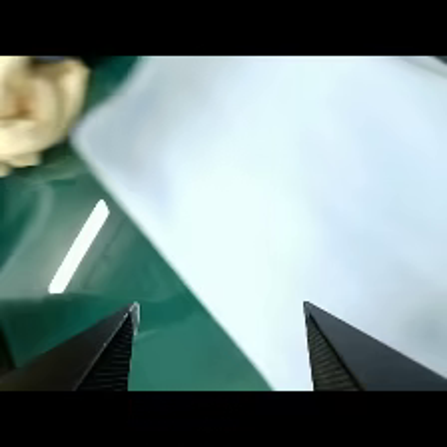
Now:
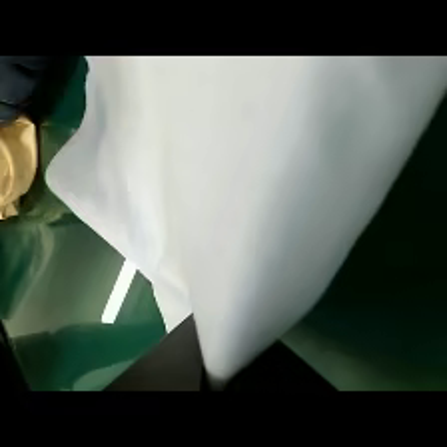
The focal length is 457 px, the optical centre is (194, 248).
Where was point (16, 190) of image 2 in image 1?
[38, 136]
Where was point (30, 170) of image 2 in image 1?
[57, 117]
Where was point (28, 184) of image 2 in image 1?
[51, 132]
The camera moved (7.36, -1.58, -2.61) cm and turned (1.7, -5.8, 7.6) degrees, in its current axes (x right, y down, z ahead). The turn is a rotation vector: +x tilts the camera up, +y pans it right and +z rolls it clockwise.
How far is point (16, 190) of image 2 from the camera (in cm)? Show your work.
Same point in image 1: (38, 136)
Lens distortion: small
Corrected for the turn = (38, 136) rotated by (-1.7, 5.8, -7.6) degrees = (77, 171)
Parallax in x = 77 - 16 = 61 px
Pixels from centre = 77 - 194 = -117 px
Depth = (focal length * move right - pixels from centre * move ahead) / parallax = (457 * 7.36 - (-117) * (-2.61)) / 61 = (3363.52 - 305.37) / 61 = 3058.15 / 61 = 50.1 cm
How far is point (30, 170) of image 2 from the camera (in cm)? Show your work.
Same point in image 1: (57, 117)
Lens distortion: small
Corrected for the turn = (57, 117) rotated by (-1.7, 5.8, -7.6) degrees = (92, 150)
Parallax in x = 92 - 30 = 62 px
Pixels from centre = 92 - 194 = -102 px
Depth = (focal length * move right - pixels from centre * move ahead) / parallax = (457 * 7.36 - (-102) * (-2.61)) / 62 = (3363.52 - 266.22) / 62 = 3097.3 / 62 = 50.0 cm
